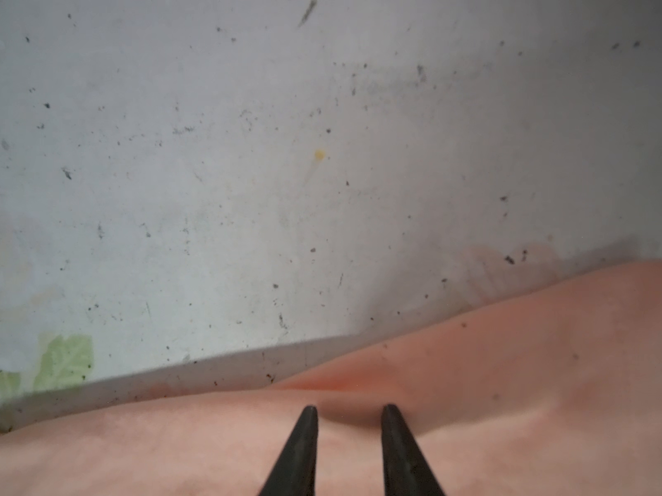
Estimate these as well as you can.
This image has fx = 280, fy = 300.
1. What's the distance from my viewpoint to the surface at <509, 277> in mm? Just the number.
101
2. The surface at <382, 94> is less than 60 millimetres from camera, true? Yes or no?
No.
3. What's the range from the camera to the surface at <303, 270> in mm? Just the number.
121
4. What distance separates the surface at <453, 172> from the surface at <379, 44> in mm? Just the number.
53
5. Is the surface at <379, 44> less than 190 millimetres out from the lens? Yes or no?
Yes.
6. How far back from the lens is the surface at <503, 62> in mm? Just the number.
97
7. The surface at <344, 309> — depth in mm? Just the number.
117
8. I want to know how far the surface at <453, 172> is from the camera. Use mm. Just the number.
103
